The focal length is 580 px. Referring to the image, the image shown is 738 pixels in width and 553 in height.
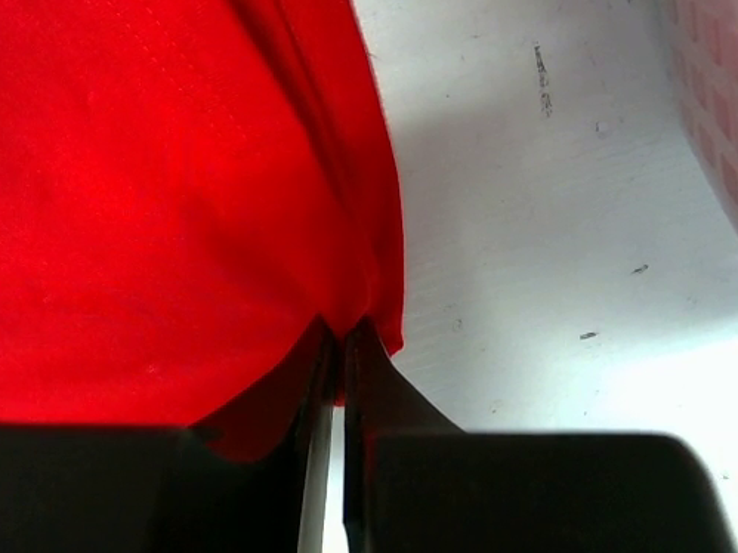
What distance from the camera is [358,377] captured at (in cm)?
10.0

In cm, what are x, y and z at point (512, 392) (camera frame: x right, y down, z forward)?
(4.0, 3.3, 16.3)

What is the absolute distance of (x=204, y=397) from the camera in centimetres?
15.9

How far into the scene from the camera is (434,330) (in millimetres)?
153

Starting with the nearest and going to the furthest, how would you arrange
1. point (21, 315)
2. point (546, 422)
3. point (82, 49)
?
1. point (82, 49)
2. point (21, 315)
3. point (546, 422)

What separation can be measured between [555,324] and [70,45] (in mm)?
131

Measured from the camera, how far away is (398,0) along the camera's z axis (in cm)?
11.5

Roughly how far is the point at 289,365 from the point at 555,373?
8.6 centimetres

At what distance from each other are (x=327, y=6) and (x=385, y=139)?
0.030 meters

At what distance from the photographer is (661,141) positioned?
5.11 inches

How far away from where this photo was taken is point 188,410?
16.2 centimetres

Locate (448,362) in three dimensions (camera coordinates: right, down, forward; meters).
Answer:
(0.022, 0.023, 0.158)

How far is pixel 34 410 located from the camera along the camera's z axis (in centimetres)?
16.3

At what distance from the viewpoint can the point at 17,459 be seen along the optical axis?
0.033 metres

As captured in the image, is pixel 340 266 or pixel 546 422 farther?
pixel 546 422

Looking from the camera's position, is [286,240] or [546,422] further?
[546,422]

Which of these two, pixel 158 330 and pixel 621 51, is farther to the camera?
pixel 158 330

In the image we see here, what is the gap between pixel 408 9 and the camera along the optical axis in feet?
0.381

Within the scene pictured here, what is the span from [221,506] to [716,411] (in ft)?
0.554

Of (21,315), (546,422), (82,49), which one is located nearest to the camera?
(82,49)

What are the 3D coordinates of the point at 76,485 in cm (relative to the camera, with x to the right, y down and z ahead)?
(-1.6, 1.2, 3.2)

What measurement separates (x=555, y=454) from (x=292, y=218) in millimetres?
106

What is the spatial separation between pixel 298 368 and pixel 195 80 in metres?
0.064
